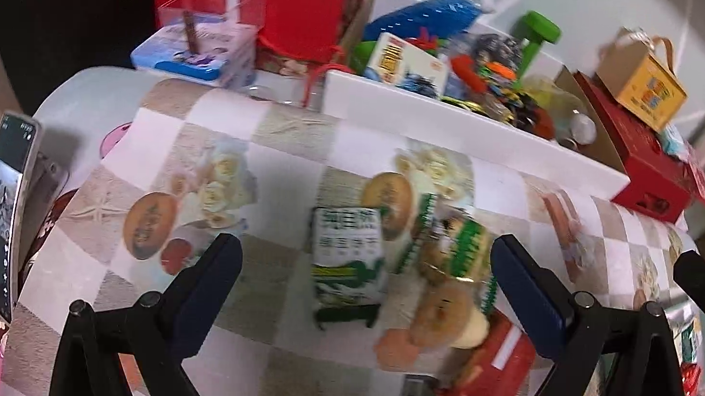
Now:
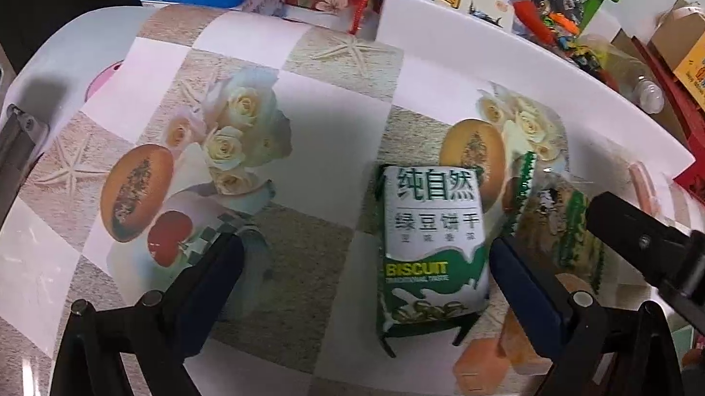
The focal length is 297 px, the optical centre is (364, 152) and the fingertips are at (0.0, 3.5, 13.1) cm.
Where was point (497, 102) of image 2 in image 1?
[409, 157]
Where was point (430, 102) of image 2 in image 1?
[356, 161]
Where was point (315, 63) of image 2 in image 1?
[273, 136]
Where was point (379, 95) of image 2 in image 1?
[316, 158]
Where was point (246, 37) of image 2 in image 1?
[223, 114]
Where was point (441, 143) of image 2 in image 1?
[361, 191]
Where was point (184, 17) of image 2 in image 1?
[177, 93]
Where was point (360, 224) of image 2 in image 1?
[303, 247]
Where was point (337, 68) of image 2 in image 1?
[287, 139]
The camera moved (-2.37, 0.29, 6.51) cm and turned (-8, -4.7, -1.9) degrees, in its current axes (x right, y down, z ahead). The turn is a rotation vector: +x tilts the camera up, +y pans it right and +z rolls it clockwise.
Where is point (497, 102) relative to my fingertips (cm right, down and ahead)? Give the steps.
Match in image 1: (409, 157)
Lens distortion: too large to triangulate
Estimated depth ≈ 16.5 cm
Right of the camera ≈ 8.1 cm
Down from the camera ≈ -3.0 cm
From the fingertips = (right, down, depth) − fingertips = (8.1, -3.0, 16.5) − (0.0, 3.5, 13.1) = (8.1, -6.5, 3.4) cm
Would closing now pinch that exact spot? no
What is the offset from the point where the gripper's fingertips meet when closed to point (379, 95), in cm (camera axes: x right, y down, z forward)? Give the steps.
Match in image 1: (316, 158)
Lens distortion: small
Without the rotation = (316, 158) rotated by (8, 4.7, 1.9) degrees = (341, 115)
Parallax in x = 341 − 379 = -38 px
Pixels from centre = 341 − 364 = -23 px
Depth = (focal length × move right − pixels from centre × move ahead) ÷ parallax = (297 × (-2.37) − (-23) × 6.51) ÷ (-38) = (-703.89 − (-149.73)) ÷ (-38) = -554.16 ÷ (-38) = 14.6 cm
Right of the camera = (x − centre x) × depth ÷ focal length = (379 − 364) × 14.6 ÷ 297 = 0.7 cm
Down from the camera = (y − centre y) × depth ÷ focal length = (95 − 152) × 14.6 ÷ 297 = -2.8 cm
From the fingertips = (right, down, depth) − fingertips = (0.7, -2.8, 14.6) − (0.0, 3.5, 13.1) = (0.7, -6.3, 1.5) cm
Would closing now pinch that exact spot? no
